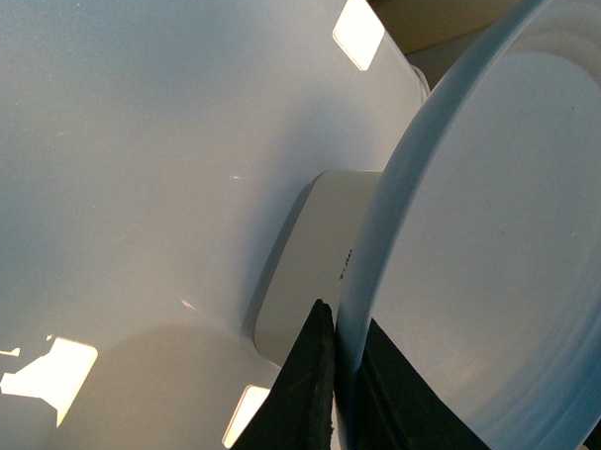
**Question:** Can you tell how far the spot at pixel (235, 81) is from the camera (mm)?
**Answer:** 427 mm

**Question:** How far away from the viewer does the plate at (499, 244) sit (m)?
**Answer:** 0.147 m

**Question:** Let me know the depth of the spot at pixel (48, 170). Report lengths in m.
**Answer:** 0.318 m

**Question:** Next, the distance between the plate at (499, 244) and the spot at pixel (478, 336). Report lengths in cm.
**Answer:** 4.1 cm

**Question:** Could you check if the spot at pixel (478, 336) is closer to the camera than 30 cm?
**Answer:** yes

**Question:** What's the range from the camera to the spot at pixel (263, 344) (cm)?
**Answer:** 43.4 cm

